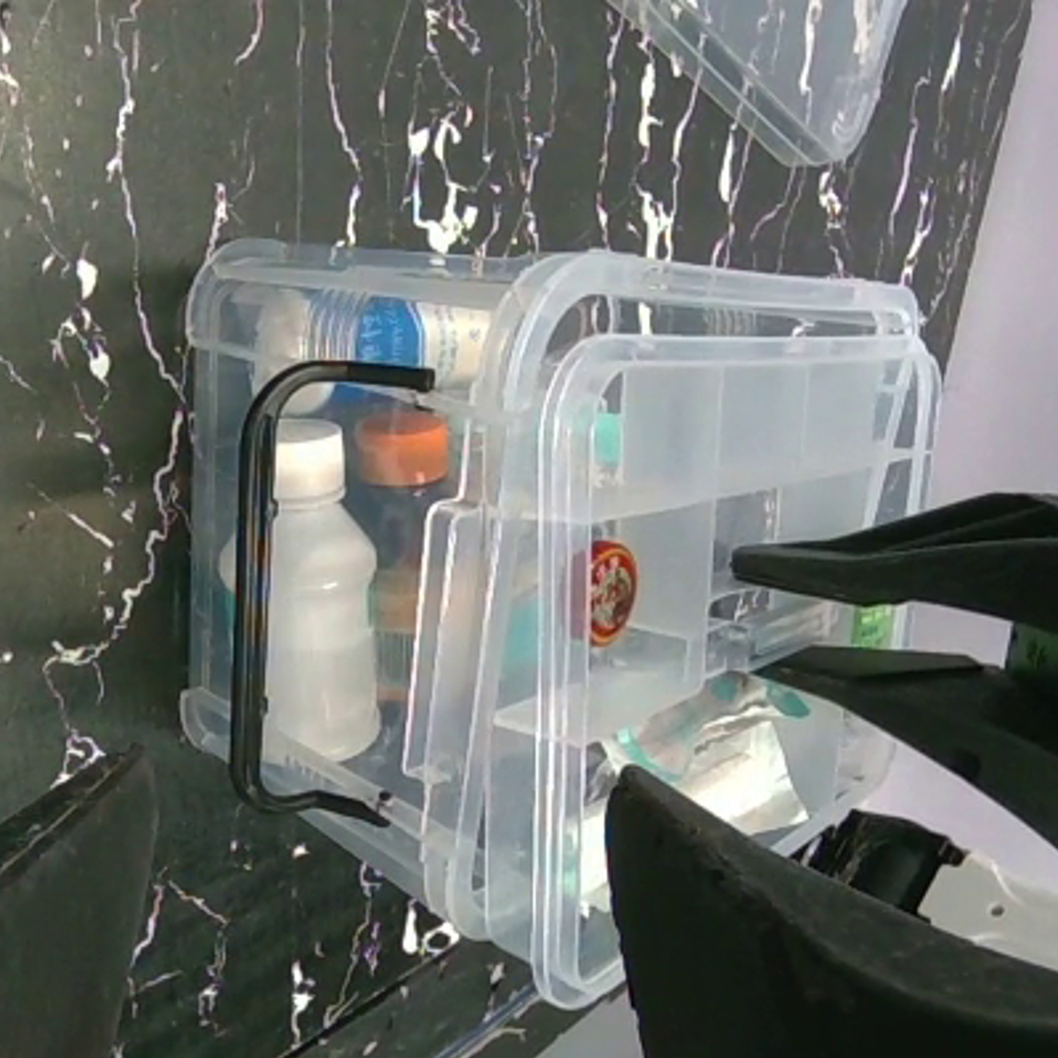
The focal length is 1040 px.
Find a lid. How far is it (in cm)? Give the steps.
Location: (308, 444)
Endpoints: (308, 420), (308, 499)
Apparent span = 499 − 420 = 79 px
Actual span ≈ 2.2 cm
Distance from the camera = focal length × actual span / apparent span = 1040 × 2.2 / 79 = 29.0 cm
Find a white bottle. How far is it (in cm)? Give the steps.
Location: (319, 664)
Endpoints: (322, 422), (322, 754)
Apparent span = 754 − 422 = 332 px
Actual span ≈ 9.4 cm
Distance from the camera = focal length × actual span / apparent span = 1040 × 9.4 / 332 = 29.4 cm
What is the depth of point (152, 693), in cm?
31.9
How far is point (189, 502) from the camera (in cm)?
30.7
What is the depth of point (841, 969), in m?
0.073
